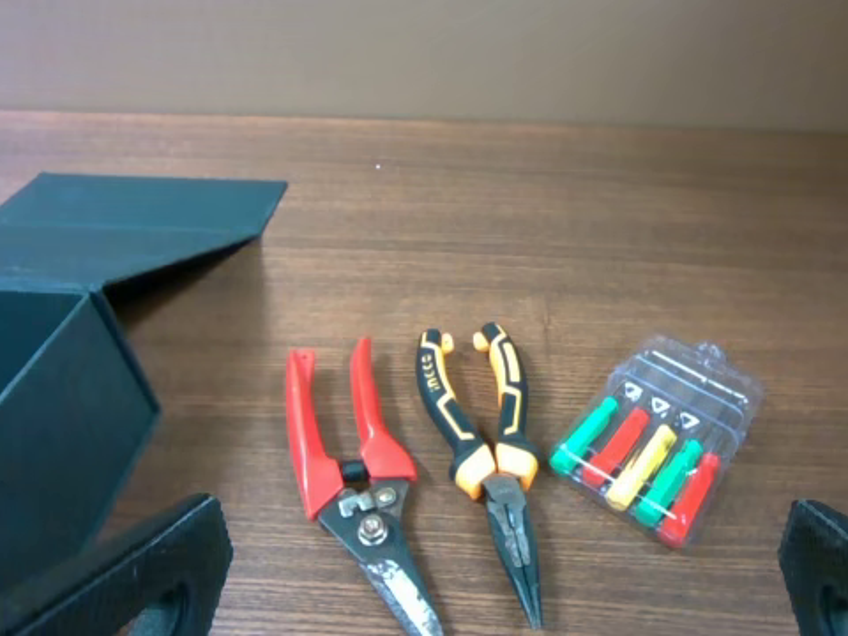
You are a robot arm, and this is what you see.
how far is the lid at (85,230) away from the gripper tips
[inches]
17.5 in from the fingertips.
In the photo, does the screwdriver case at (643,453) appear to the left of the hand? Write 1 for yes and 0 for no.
0
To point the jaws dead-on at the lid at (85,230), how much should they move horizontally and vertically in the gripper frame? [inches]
To line the gripper up with the lid at (85,230) in its own frame, it should move 12.0 in left and 1.6 in down.
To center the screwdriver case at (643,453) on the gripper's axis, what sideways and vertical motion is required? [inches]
The gripper should go 2.6 in right and 4.1 in down.
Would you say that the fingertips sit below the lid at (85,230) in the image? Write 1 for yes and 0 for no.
1.
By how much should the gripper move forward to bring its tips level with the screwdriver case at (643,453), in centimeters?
15.4 cm along the approach axis.
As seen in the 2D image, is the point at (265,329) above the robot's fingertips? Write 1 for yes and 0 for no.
1.
